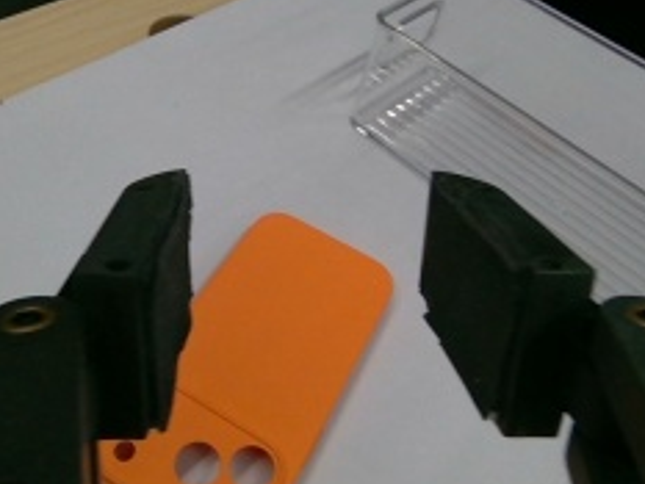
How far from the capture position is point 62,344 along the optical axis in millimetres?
67

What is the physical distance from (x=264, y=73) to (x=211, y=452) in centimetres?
24.4

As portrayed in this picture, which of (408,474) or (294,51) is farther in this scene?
(294,51)

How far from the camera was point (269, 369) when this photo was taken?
0.832 feet

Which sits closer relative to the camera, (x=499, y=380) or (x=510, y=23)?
(x=499, y=380)

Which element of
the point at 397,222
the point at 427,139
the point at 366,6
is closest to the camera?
the point at 397,222

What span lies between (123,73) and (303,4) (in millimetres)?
153

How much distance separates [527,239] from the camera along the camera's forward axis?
0.09 meters

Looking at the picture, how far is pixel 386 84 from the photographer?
0.40m

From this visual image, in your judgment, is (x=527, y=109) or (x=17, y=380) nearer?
(x=17, y=380)

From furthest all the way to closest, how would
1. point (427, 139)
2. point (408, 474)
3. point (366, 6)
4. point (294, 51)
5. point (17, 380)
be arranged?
point (366, 6) > point (294, 51) > point (427, 139) > point (408, 474) > point (17, 380)

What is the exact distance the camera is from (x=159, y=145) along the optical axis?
0.33 meters

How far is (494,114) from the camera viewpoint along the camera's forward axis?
15.82 inches

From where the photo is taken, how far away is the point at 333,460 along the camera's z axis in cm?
24.9

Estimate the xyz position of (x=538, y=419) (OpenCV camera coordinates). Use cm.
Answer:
(3.0, 2.5, 8.8)

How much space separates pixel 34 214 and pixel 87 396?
0.25 metres

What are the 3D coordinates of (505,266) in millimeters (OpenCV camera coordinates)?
(24, 3, 83)

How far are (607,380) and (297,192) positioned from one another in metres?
0.27

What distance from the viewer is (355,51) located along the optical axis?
1.371 ft

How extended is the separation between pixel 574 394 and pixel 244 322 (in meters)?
0.19

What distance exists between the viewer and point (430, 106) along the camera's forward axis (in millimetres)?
393

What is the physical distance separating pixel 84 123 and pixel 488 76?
0.28 m

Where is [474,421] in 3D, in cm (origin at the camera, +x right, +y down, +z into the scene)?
(6.6, 7.9, 27.2)
